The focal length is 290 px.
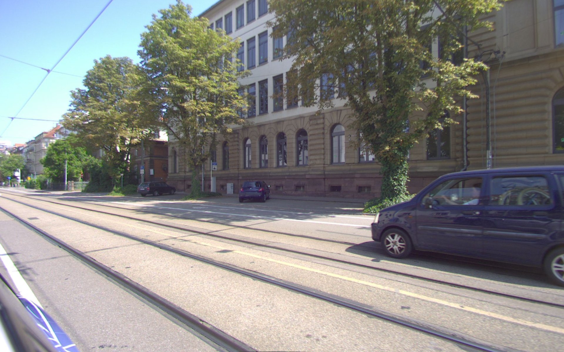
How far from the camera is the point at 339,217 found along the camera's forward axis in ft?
35.6

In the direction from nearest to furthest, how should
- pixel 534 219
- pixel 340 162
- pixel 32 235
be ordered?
pixel 534 219 → pixel 32 235 → pixel 340 162

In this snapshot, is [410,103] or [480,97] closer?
[410,103]

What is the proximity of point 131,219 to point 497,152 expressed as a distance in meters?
17.0

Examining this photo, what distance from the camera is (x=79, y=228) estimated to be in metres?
8.50

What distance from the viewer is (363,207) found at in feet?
47.4

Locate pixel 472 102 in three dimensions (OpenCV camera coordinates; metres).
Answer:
(10.26, -3.70, 15.43)

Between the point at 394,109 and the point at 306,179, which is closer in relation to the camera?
the point at 394,109

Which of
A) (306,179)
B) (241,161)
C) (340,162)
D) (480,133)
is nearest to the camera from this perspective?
(480,133)

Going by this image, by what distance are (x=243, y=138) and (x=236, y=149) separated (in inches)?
51.4

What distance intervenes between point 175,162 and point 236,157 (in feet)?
48.1

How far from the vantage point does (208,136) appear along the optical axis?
1051 inches

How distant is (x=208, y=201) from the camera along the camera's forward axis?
20847mm

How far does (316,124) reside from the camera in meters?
22.5

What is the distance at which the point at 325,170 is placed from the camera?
2189 cm

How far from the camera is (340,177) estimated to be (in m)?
21.0

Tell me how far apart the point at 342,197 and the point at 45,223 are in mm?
15943

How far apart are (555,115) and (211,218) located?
15981mm

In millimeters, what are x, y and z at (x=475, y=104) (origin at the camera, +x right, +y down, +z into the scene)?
(10341, -3579, 15314)

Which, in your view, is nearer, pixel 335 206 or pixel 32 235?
pixel 32 235

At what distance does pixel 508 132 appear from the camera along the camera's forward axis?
47.2ft

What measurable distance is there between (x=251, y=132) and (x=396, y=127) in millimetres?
16944

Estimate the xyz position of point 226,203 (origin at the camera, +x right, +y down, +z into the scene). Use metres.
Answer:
(-3.31, 1.78, 18.82)
